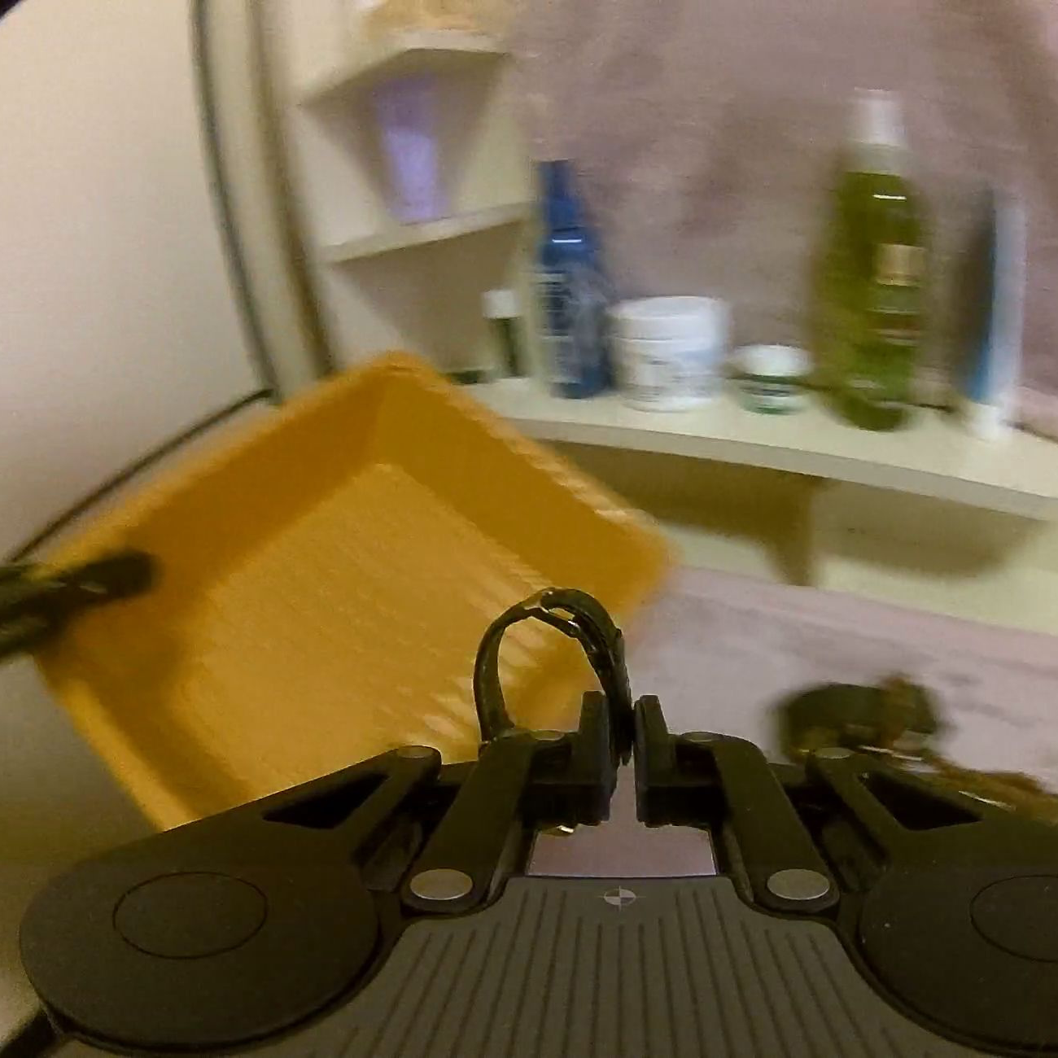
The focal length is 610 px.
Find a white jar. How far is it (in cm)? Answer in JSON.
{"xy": [671, 343], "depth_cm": 32.3}
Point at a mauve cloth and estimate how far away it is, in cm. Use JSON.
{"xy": [703, 119], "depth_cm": 28.0}
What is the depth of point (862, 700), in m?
0.247
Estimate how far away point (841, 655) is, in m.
0.302
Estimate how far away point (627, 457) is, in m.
0.446
